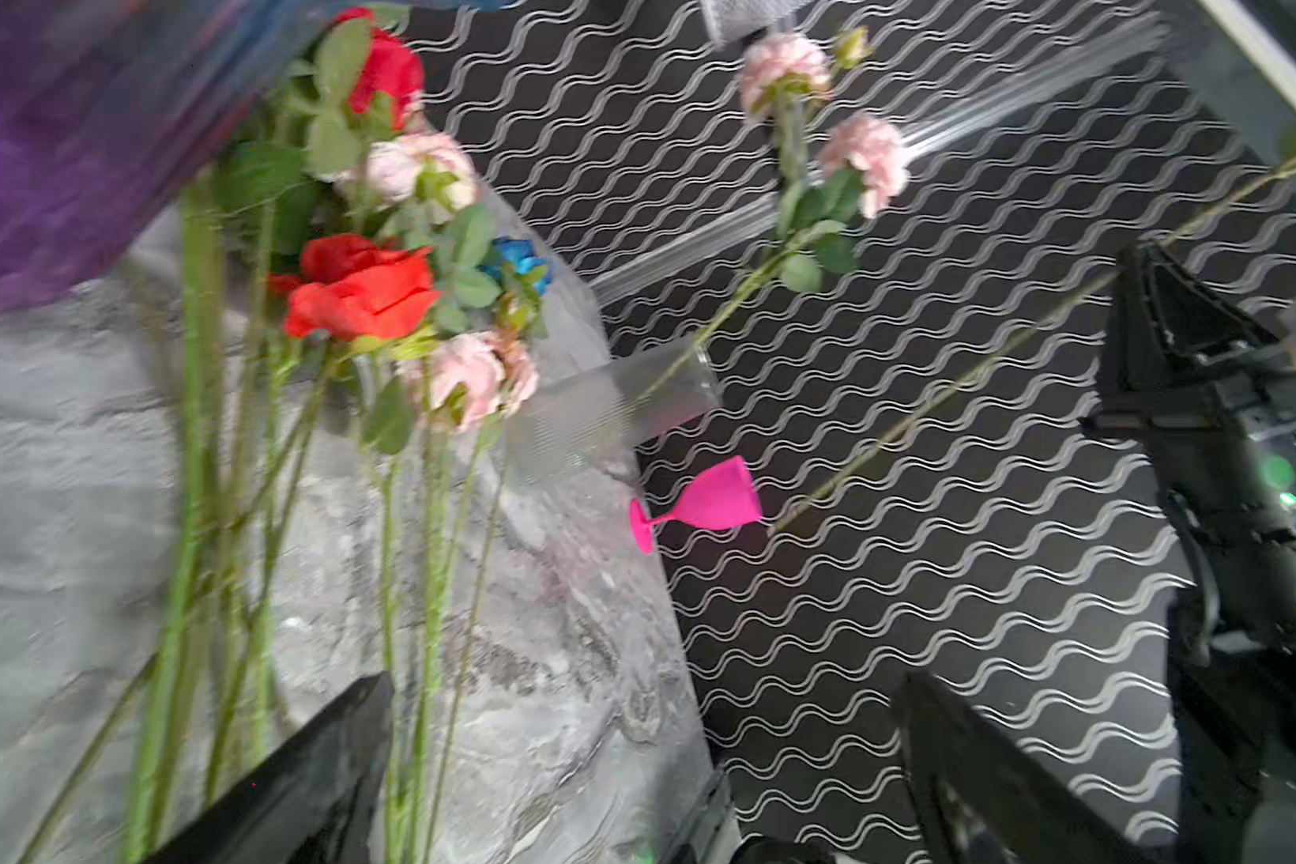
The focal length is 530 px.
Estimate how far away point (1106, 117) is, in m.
0.757
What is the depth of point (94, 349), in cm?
21.6
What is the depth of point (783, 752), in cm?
71.9
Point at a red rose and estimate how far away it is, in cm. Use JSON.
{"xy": [368, 290], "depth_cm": 27.4}
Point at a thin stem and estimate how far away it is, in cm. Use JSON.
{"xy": [104, 735], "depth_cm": 18.3}
